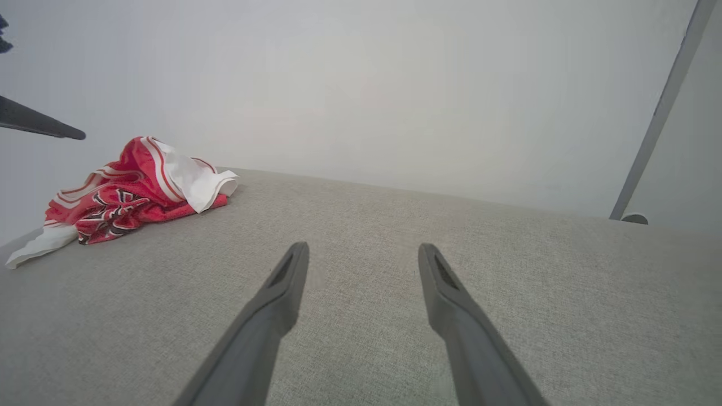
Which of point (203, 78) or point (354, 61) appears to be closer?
point (354, 61)

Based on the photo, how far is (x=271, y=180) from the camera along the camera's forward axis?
48.0 cm

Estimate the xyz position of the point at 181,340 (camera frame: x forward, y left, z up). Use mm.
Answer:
(211, 137, -107)

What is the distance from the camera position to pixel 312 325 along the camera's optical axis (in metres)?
0.212

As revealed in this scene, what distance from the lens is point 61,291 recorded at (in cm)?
27.6

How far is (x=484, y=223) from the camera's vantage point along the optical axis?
0.316 m

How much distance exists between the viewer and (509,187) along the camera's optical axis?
0.540 meters

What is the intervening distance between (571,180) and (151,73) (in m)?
1.009

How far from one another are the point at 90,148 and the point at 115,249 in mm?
845

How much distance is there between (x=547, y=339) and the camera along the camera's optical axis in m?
0.187

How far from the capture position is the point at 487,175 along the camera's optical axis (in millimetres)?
545

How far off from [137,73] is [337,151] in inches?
24.33

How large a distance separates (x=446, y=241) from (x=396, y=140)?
1.115ft

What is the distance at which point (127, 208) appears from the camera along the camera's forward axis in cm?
33.7

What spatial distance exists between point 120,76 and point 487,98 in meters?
0.973

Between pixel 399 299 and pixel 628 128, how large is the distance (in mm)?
486

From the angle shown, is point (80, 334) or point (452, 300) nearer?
point (452, 300)

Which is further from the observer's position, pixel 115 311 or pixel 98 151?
pixel 98 151

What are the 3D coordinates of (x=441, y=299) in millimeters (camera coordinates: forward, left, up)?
(81, -24, -29)

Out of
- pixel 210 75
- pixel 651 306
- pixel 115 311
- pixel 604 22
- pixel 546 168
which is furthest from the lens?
pixel 210 75

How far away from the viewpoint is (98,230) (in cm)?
34.2

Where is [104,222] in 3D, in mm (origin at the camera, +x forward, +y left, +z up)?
(334, 313, -25)

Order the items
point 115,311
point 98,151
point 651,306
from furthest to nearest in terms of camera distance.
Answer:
point 98,151 > point 115,311 > point 651,306
